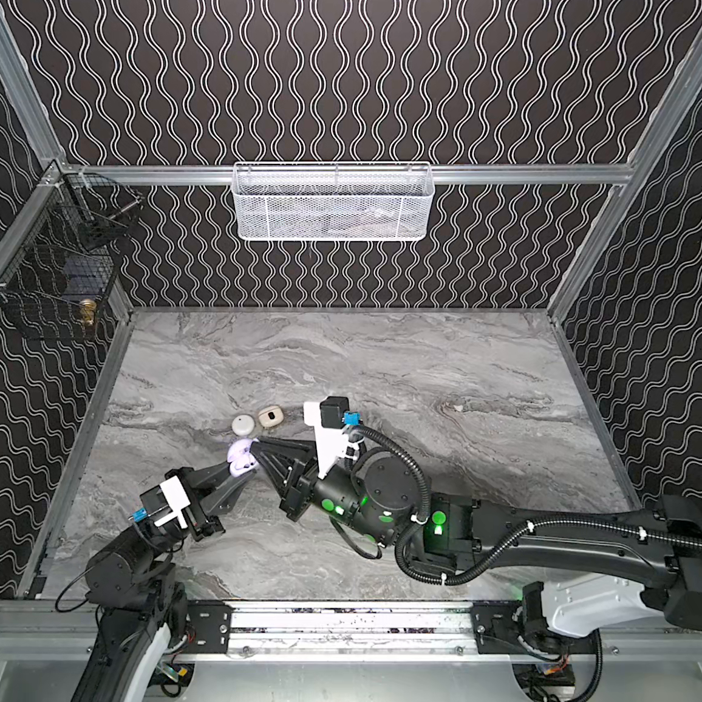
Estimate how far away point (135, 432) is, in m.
0.998
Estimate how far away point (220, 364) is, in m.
1.119
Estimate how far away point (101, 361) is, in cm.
115.8
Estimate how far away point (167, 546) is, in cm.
60.3
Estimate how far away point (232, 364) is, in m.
1.120
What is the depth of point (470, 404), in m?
1.047
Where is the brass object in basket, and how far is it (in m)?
(87, 305), 0.834 m
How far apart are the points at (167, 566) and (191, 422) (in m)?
0.423
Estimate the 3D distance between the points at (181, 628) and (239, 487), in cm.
26.0
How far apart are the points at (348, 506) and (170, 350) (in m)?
0.772
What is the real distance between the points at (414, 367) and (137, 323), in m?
0.734
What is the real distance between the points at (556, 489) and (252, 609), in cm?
63.5
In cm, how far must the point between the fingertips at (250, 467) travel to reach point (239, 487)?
3.3
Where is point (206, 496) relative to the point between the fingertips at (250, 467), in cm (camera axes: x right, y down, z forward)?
-5.3, 3.0, -2.8
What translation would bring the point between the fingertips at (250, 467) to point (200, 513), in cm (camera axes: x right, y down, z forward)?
-5.9, 5.0, -3.3
